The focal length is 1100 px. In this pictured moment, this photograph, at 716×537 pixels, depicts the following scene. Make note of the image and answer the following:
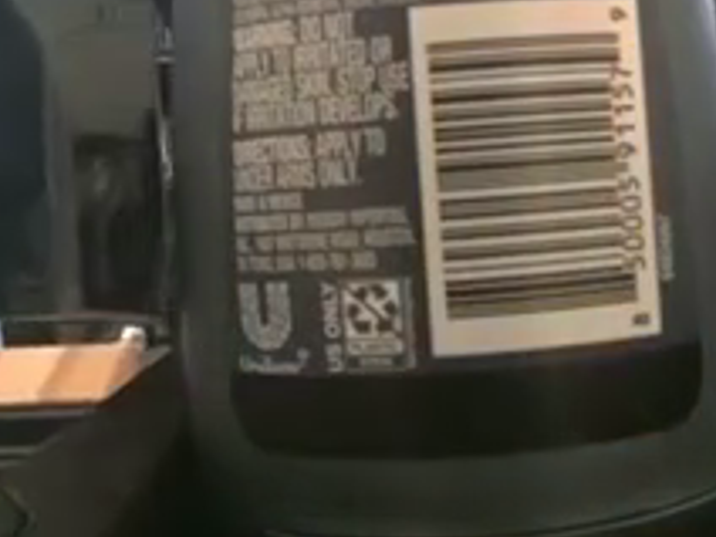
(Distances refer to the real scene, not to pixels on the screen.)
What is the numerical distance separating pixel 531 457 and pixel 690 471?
12 millimetres

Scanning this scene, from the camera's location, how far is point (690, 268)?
2.88 inches

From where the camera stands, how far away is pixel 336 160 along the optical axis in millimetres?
70

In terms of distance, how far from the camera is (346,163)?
0.070 m

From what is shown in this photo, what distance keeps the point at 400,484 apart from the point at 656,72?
0.032 metres

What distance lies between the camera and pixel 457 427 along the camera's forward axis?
71mm

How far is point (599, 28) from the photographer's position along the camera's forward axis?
0.230 feet

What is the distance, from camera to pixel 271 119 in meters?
0.072

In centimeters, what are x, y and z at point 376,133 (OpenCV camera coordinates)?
(0.1, -0.9, 7.0)

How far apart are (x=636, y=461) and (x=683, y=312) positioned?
0.010 m

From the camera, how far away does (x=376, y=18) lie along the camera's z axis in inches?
2.73

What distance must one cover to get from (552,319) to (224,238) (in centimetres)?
2.3

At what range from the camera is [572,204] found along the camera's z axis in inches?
2.76

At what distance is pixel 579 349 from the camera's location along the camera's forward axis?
7.0cm

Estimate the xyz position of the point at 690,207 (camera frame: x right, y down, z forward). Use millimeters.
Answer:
(22, -4, 73)

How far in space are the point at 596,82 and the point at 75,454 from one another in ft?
0.147

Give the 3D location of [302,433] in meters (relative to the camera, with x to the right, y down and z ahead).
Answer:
(-0.004, 0.011, 0.073)
